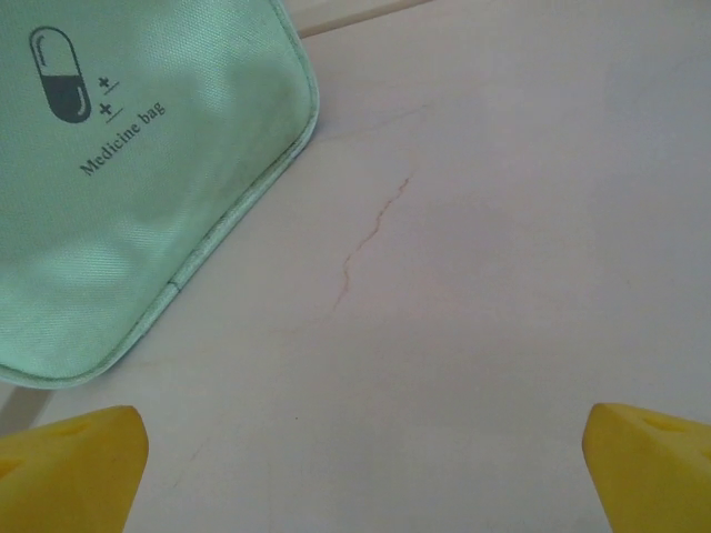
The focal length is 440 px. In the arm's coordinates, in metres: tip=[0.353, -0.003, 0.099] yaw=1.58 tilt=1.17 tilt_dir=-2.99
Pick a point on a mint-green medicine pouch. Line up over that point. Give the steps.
Mint-green medicine pouch: pixel (122, 167)
Spot straight below the gripper: (442, 506)
Offset right in the picture ≈ -0.131 m
Offset up in the picture ≈ 0.150 m
Picture right, in the arm's axes = (cos(yaw), sin(yaw)) = (cos(1.58), sin(1.58)) = (-0.009, 1.000)
Picture up, in the arm's axes = (-sin(yaw), cos(yaw)) = (-1.000, -0.009)
Move = offset right × picture right + offset up × picture up = -0.131 × (-0.009, 1.000) + 0.150 × (-1.000, -0.009) = (-0.149, -0.132) m
New position = tip + move = (0.353, -0.003) + (-0.149, -0.132) = (0.204, -0.135) m
Distance to move = √((-0.149)² + (-0.132)²) = 0.199 m
Lined up already (within 0.02 m)? 0.199 ≥ 0.02, so no
